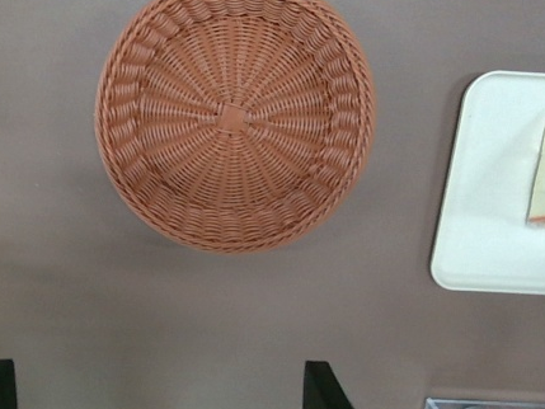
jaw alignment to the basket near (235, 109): Right 2 inches, up 4 inches
